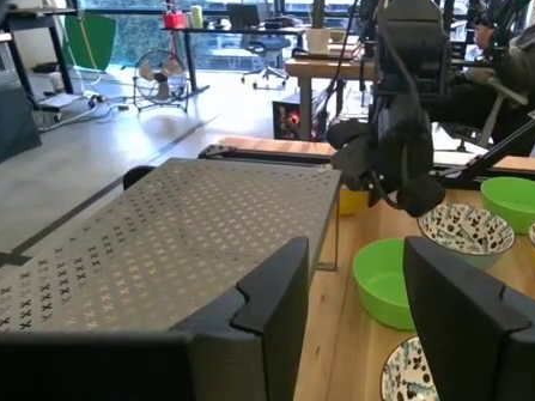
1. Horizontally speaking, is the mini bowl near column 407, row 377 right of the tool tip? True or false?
true
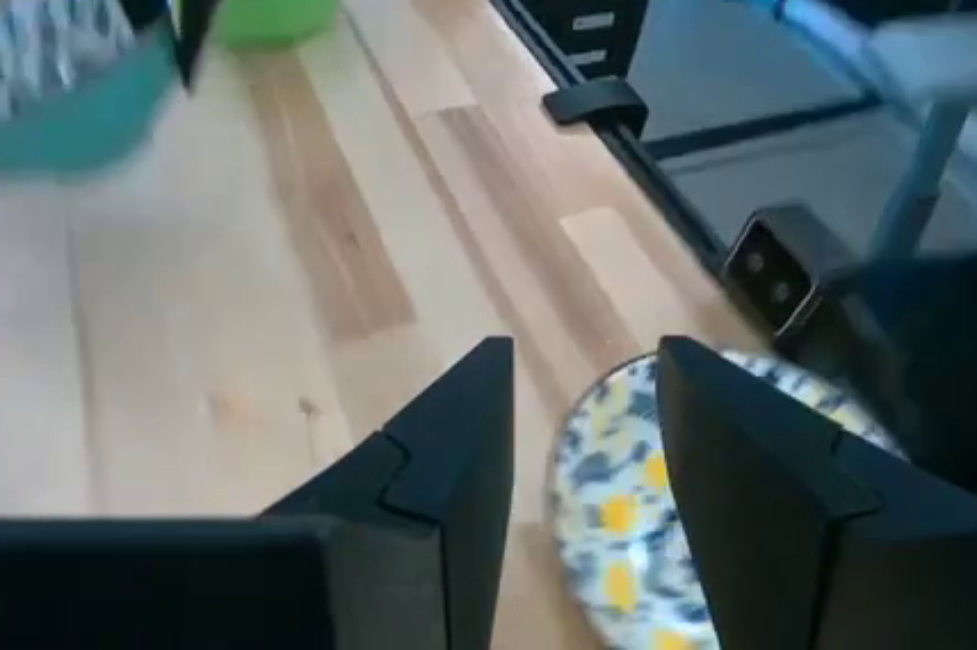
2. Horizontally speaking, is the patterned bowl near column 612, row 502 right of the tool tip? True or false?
true
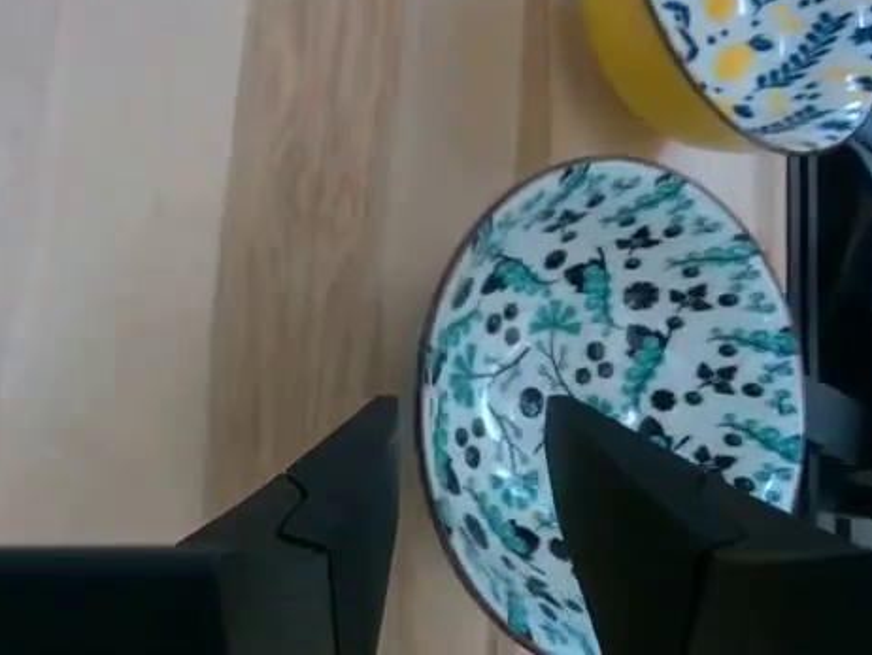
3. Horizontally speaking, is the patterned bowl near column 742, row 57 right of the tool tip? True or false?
true
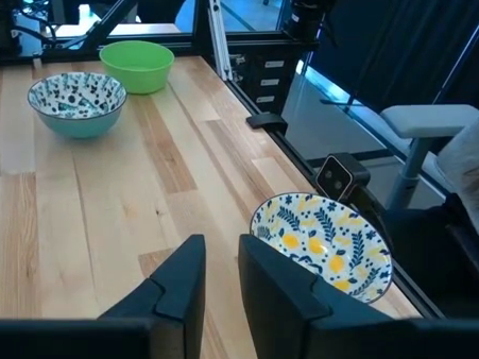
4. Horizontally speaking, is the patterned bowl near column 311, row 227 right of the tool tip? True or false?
true
